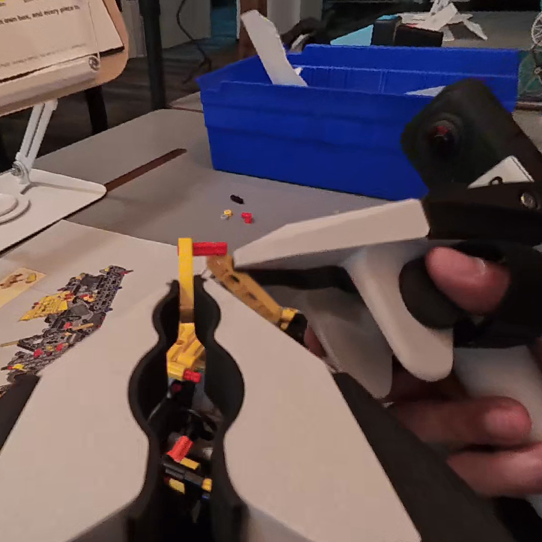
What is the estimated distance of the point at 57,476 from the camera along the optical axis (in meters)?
0.067

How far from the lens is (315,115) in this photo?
0.508m

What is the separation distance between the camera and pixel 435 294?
0.173 metres

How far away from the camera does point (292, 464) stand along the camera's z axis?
0.075m

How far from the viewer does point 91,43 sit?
0.472m

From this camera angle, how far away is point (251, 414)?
84 millimetres

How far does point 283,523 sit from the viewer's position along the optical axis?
0.214ft

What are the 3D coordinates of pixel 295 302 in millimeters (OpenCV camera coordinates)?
(8, 14, 190)

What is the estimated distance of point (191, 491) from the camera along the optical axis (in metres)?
0.196

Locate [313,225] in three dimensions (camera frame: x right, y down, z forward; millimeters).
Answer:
(12, -14, 165)

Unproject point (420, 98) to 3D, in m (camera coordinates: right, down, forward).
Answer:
(0.121, -0.141, 0.459)

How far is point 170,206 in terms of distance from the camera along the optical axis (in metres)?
0.515
